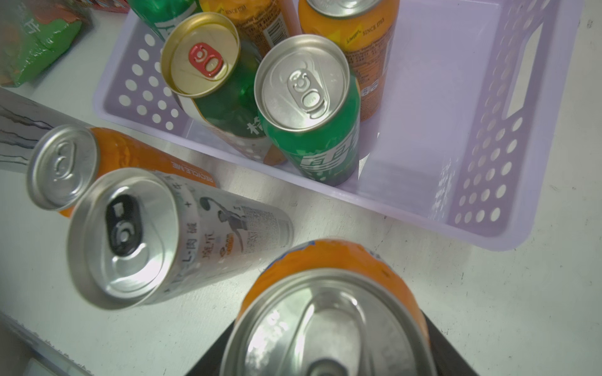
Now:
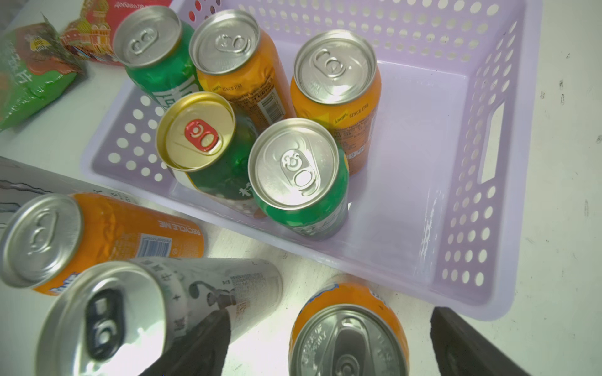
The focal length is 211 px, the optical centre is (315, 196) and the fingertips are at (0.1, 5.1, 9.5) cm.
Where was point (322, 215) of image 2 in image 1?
[331, 143]
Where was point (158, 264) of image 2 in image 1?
[170, 176]
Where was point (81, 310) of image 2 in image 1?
[102, 213]
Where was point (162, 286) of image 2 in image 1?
[173, 192]
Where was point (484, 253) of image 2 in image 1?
[503, 188]
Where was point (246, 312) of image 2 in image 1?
[258, 242]
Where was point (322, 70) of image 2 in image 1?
out of view
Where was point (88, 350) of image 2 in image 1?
[111, 246]
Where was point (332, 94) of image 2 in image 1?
[344, 6]
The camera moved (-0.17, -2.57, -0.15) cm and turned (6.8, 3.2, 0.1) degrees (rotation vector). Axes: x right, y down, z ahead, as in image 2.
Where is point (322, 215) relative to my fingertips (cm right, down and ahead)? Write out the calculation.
Same point in image 1: (331, 143)
Lens distortion: small, but non-square pixels can throw off triangulation
Depth ≈ 13.0 cm
Right of the camera = (x - centre x) · depth / focal length = (322 - 315) · 13.0 / 211 = 0.4 cm
Down from the camera = (y - centre y) · depth / focal length = (215 - 196) · 13.0 / 211 = 1.2 cm
Offset = (right, down, depth) - fingertips = (0.4, 1.2, 13.0) - (0.1, 5.1, 9.5) = (0.3, -3.9, 3.5) cm
Would the fingertips close on that exact spot? no
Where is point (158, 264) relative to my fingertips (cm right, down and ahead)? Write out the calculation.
Same point in image 1: (170, 176)
Lens distortion: small, but non-square pixels can throw off triangulation
Depth ≈ 9.3 cm
Right of the camera = (x - centre x) · depth / focal length = (158 - 315) · 9.3 / 211 = -6.9 cm
Down from the camera = (y - centre y) · depth / focal length = (264 - 196) · 9.3 / 211 = 3.0 cm
Offset = (right, down, depth) - fingertips = (-6.9, 3.0, 9.3) - (0.1, 5.1, 9.5) = (-7.0, -2.1, -0.2) cm
Would the fingertips close on that exact spot? no
